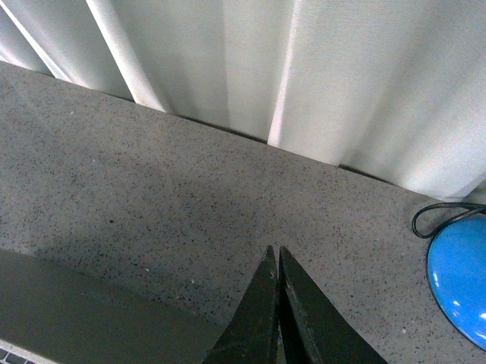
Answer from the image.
<question>The spot at pixel (204, 119) or the spot at pixel (103, 210): which one is farther away from the camera?</question>
<answer>spot at pixel (204, 119)</answer>
<question>Are the camera and the spot at pixel (425, 141) more than 5 inches apart? Reply YES or NO.</question>
<answer>YES</answer>
<question>Estimate the distance between the camera and the spot at pixel (343, 194). Give it in inches. Number only.</question>
<answer>13.9</answer>
<question>From this vantage point, how far off is the spot at pixel (355, 315)? Give it in inches. Number only.</question>
<answer>11.5</answer>
